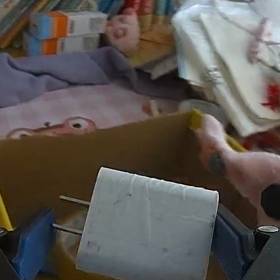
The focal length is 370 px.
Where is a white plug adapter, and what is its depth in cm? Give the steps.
Position in the image: (150, 237)
Edges: (85, 218), (211, 245)
Size in the image = √((211 - 85)² + (245 - 218)²) = 129 px
Actual size ≈ 4.6 cm
Distance = focal length · actual size / size in the image = 370 · 4.6 / 129 = 13.2 cm
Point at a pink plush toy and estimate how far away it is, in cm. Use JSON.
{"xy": [261, 173], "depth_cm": 18.9}
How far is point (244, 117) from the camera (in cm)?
55.6
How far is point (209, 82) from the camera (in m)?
0.583
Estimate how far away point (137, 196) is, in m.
0.130
